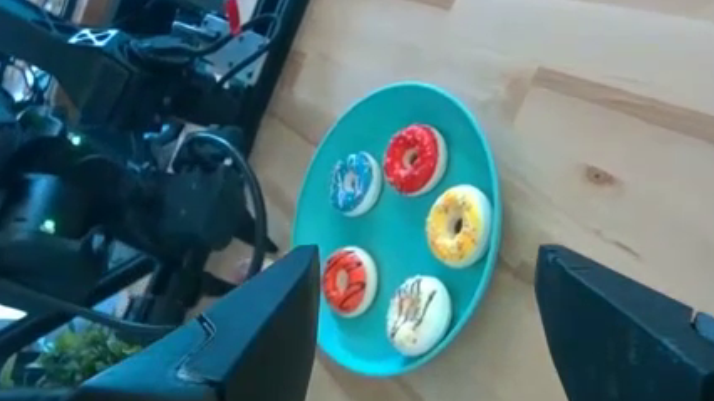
- closer to viewer the point at [143, 334] vs the point at [631, 284]: The point at [631, 284].
- farther from camera (the point at [325, 52] vs the point at [505, 71]): The point at [325, 52].
- true distance the point at [270, 272] to the point at [79, 338]: 48.3 centimetres.
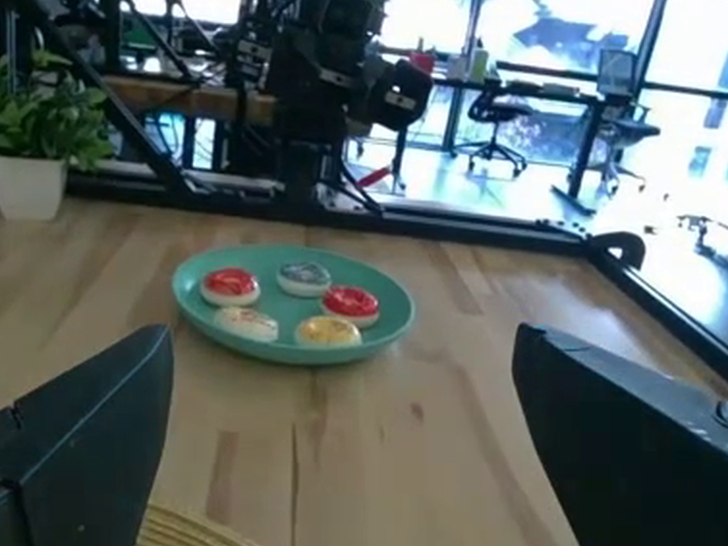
- closer to viewer the point at [483, 344] vs the point at [253, 543]: The point at [253, 543].
- farther from camera (the point at [557, 0] vs the point at [56, 124]): The point at [557, 0].
- true distance the point at [253, 543] to the point at [56, 124]: 47.2 centimetres.
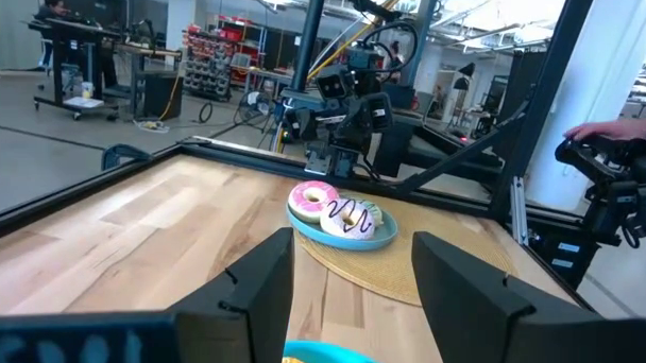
- closer to viewer the point at [233, 215] vs the point at [39, 280]: The point at [39, 280].
- farther from camera (the point at [360, 186] vs the point at [352, 208]): The point at [360, 186].
- true distance the point at [39, 280] to the point at [233, 215]: 18.6 centimetres.
